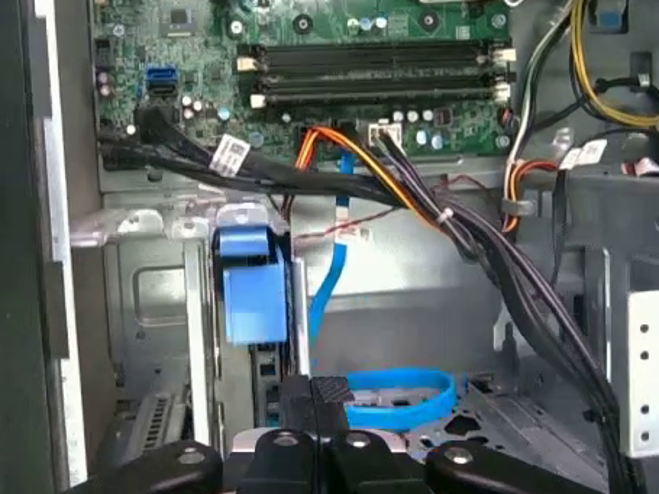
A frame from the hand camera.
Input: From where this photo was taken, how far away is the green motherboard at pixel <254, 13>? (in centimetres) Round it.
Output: 33cm
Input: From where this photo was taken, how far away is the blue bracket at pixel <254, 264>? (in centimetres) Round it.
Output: 20cm
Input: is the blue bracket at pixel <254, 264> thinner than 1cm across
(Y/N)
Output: N
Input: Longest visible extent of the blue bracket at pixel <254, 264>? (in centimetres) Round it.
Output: 4cm
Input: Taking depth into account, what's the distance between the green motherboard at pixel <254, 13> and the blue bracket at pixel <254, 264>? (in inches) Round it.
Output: 7in
